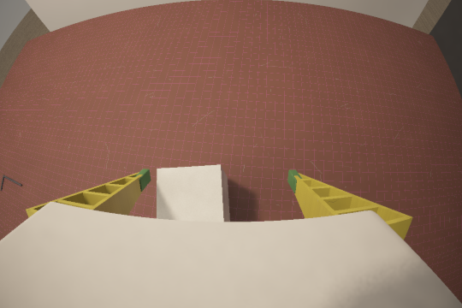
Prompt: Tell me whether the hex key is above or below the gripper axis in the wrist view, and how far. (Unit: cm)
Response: Down 5.4 cm.

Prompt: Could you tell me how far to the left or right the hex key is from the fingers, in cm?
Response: Left 35.5 cm.

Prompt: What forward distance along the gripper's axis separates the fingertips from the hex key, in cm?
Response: 4.9 cm.

